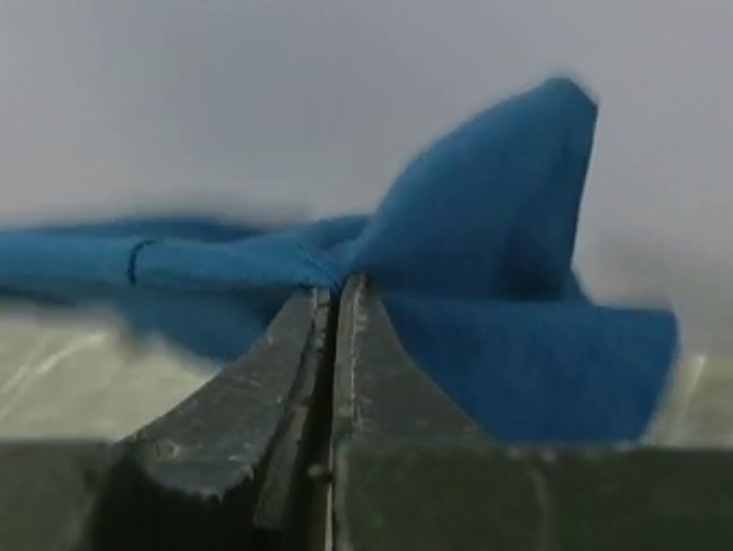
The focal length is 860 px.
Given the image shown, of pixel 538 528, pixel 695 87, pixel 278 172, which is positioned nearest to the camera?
pixel 538 528

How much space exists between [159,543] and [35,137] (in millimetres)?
678

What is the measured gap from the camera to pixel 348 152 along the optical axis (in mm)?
596

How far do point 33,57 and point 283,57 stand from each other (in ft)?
0.619

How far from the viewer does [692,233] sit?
1.928 feet

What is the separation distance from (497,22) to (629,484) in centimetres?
47.0

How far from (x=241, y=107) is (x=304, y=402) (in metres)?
0.511

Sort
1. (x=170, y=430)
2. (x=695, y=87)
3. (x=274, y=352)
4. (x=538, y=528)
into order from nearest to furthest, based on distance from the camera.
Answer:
(x=538, y=528), (x=170, y=430), (x=274, y=352), (x=695, y=87)

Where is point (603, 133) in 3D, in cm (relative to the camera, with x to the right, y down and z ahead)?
(14.9, -8.9, 52.8)

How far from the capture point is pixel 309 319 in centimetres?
11.9

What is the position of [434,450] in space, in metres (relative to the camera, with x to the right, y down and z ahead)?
(0.003, 0.007, 0.035)

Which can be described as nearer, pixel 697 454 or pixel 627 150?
pixel 697 454

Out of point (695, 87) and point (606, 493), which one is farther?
point (695, 87)

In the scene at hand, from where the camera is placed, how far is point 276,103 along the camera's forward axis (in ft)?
1.869

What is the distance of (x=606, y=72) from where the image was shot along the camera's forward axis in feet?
1.596

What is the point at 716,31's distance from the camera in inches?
17.60

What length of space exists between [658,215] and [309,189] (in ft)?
0.826

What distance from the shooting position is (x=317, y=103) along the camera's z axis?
0.561 metres

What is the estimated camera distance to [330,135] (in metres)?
0.586

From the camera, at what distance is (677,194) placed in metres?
0.557

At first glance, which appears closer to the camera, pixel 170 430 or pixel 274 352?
pixel 170 430

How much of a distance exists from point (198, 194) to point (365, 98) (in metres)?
0.192

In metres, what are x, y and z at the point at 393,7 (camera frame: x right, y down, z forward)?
(0.016, -0.155, 0.481)
